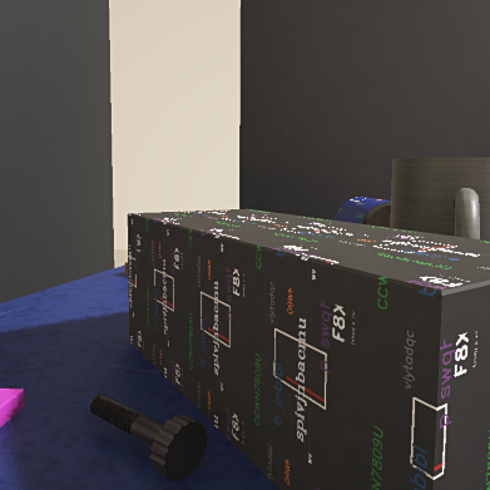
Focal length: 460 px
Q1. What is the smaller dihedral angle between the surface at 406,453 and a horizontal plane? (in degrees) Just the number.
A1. 90

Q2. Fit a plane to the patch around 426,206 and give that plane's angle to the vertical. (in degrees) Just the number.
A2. 0

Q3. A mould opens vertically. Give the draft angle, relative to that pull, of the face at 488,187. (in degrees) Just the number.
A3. 0

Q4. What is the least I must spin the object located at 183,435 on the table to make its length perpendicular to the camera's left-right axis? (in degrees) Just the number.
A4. 49

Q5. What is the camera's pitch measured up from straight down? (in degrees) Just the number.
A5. 81

